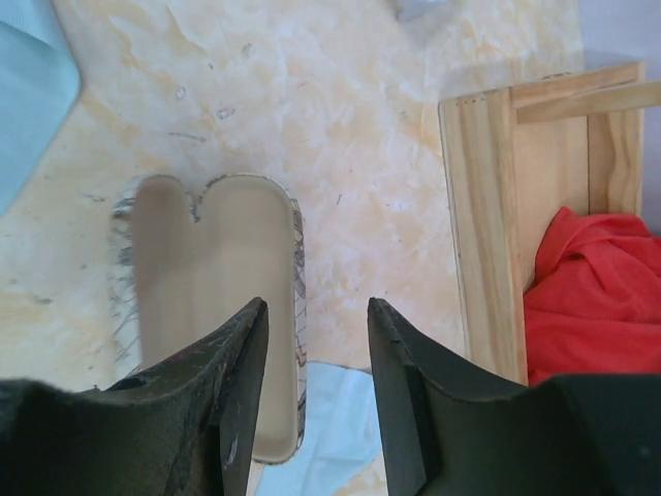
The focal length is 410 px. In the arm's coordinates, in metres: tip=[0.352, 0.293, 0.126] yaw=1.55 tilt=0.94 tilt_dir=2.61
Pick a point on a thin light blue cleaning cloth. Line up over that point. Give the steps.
Thin light blue cleaning cloth: at (39, 78)
Going straight down, the gripper lands at: (221, 271)
Offset right in the image ≈ -0.083 m
Offset up in the image ≈ 0.091 m
Image right, in the arm's axes = (cos(yaw), sin(yaw)) = (cos(1.55), sin(1.55)) = (0.021, 1.000)
Image up, in the arm's axes = (-sin(yaw), cos(yaw)) = (-1.000, 0.021)
Move = offset right × image right + offset up × image up = -0.083 × (0.021, 1.000) + 0.091 × (-1.000, 0.021) = (-0.093, -0.081) m
Target = tip + move = (0.352, 0.293) + (-0.093, -0.081) = (0.259, 0.212) m
Length of the move = √((-0.093)² + (-0.081)²) = 0.123 m
Already lined up (within 0.02 m)? 0.123 ≥ 0.02, so no
